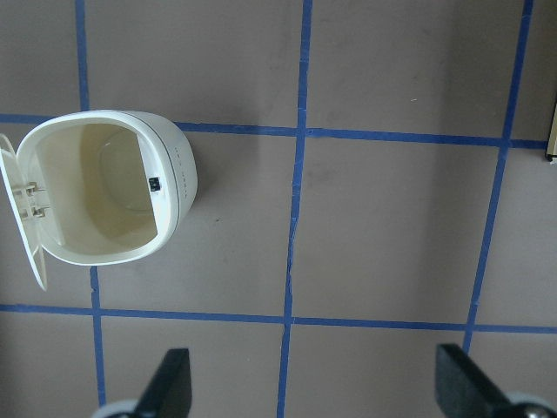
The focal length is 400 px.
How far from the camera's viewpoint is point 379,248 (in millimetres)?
494

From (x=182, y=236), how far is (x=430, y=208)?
300 millimetres

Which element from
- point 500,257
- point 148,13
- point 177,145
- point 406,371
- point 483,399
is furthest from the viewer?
point 406,371

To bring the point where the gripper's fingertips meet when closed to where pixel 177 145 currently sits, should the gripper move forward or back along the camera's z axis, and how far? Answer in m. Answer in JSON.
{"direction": "forward", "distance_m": 0.230}

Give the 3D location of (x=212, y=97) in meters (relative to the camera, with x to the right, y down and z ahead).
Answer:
(-0.079, -0.121, 0.447)

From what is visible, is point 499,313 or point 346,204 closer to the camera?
point 346,204

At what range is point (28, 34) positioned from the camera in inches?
16.79

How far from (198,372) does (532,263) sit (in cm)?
45.0

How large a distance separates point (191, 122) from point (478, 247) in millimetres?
376

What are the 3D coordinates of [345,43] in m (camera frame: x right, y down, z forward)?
(0.066, -0.176, 0.435)

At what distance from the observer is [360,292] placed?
50.9cm

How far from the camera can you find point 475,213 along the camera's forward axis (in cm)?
48.4

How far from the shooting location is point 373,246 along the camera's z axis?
0.493 meters

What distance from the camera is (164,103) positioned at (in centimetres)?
44.7

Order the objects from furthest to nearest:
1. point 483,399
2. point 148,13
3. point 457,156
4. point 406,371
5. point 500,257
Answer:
point 406,371
point 500,257
point 457,156
point 148,13
point 483,399

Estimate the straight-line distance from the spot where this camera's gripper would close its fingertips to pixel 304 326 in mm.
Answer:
373

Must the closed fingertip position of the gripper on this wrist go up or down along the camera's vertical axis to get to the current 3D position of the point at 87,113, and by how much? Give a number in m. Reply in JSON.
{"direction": "up", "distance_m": 0.133}

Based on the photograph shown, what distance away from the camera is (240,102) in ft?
1.471

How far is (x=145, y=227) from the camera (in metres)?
0.441

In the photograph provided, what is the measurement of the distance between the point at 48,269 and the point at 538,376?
2.150 feet

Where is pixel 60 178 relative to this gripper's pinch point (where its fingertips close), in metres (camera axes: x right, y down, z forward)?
(-0.215, -0.085, 0.208)

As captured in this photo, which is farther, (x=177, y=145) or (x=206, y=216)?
(x=206, y=216)

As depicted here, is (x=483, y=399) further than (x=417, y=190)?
No

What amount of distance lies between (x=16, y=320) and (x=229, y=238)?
299mm

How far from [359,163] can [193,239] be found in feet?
0.717

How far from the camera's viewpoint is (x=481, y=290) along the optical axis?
509 millimetres

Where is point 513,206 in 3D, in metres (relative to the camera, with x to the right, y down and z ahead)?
(0.276, 0.001, 0.482)
